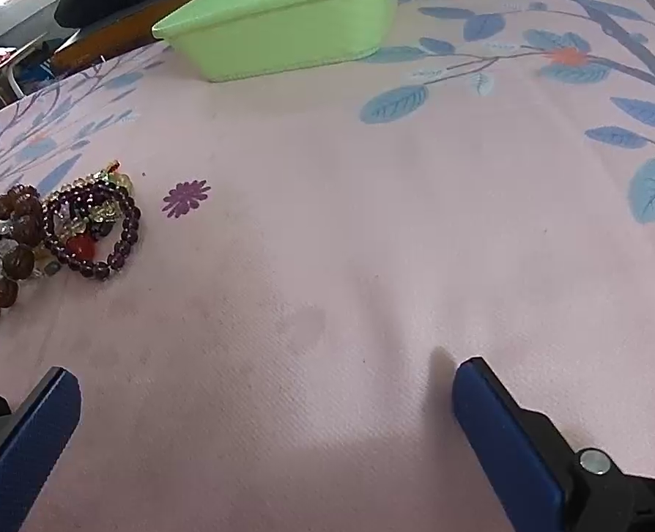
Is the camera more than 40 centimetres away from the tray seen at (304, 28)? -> Nope
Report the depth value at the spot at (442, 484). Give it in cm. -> It's roughly 10.1 centimetres from the lens.
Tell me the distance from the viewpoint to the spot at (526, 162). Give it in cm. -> The spot at (526, 162) sits about 16.3 centimetres away.
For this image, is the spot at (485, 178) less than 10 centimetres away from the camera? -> Nope
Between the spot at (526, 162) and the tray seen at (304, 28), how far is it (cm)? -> 15.4 centimetres
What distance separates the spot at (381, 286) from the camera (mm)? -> It's roughly 144 millimetres from the lens.
